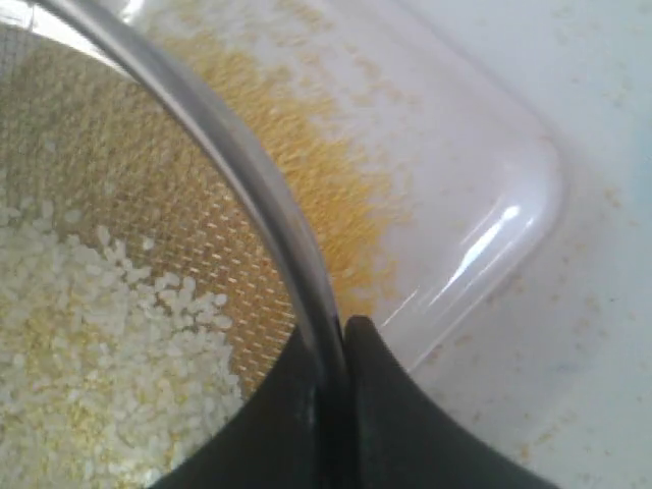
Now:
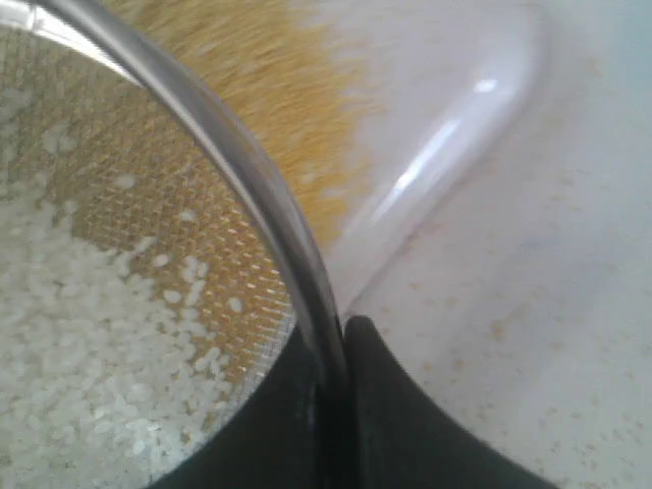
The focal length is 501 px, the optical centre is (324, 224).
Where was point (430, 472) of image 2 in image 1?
on the gripper
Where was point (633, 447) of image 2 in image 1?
out of view
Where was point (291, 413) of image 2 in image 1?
on the gripper
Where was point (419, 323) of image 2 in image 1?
hidden
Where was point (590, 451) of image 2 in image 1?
out of view
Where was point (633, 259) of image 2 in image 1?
out of view
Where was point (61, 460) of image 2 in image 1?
out of view
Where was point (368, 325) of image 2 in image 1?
on the gripper
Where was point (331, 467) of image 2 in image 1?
on the gripper
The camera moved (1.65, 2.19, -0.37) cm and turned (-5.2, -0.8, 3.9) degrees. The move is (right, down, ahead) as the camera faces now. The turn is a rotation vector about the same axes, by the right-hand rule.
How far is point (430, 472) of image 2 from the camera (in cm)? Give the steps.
Same point in image 1: it moves with the camera, so can't triangulate
Depth by eye ≈ 6.0 cm
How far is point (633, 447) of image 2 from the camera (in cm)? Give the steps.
Same point in image 1: out of view, so can't triangulate
Depth by eye ≈ 21.6 cm
